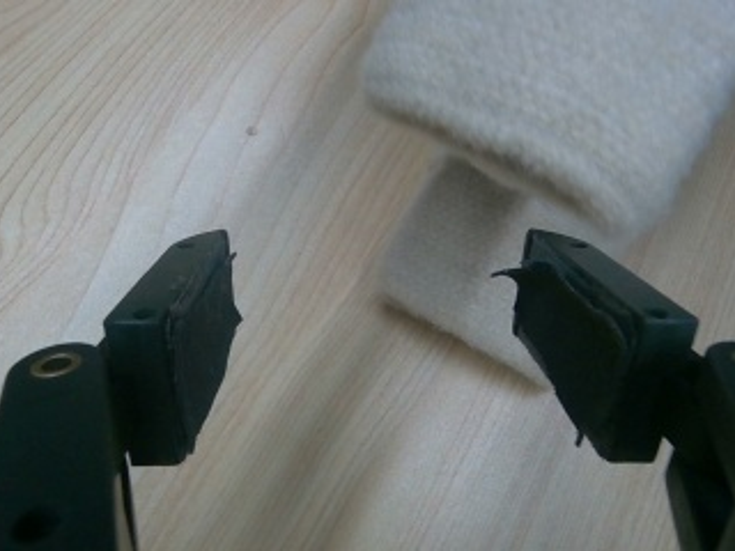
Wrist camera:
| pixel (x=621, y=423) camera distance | 3.1 inches |
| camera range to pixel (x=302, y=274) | 6.8 inches |
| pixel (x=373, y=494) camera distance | 6.0 inches |
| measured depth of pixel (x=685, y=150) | 4.1 inches |
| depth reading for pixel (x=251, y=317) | 6.5 inches |
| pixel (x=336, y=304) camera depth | 6.8 inches |
